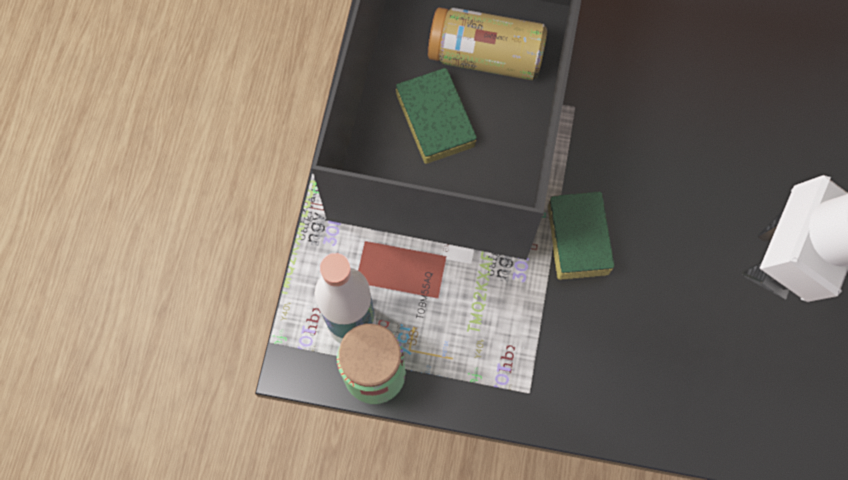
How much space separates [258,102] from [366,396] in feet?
4.25

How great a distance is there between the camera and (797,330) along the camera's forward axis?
1143mm

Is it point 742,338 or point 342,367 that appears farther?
point 742,338

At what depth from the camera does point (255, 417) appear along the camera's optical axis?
1965mm

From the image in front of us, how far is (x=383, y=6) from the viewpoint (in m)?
1.28

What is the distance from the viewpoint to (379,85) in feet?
4.09

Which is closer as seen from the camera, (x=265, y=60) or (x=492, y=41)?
(x=492, y=41)

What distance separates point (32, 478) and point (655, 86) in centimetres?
148.7

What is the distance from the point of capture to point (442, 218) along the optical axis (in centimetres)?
109.1

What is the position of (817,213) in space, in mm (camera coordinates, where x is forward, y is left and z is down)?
(798, -339, -23)

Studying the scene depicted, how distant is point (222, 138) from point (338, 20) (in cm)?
41.2

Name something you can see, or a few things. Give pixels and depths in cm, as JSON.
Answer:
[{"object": "sponge", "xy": [436, 115], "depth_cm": 120.1}]

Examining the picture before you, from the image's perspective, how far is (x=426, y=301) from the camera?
3.783ft

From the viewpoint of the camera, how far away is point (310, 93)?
2.21m

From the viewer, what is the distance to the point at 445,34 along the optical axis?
1193mm

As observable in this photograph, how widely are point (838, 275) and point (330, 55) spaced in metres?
1.63

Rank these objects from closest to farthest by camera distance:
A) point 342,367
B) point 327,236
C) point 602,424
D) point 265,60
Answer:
point 342,367 → point 602,424 → point 327,236 → point 265,60

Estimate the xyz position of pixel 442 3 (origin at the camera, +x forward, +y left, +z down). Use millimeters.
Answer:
(1288, -26, -328)
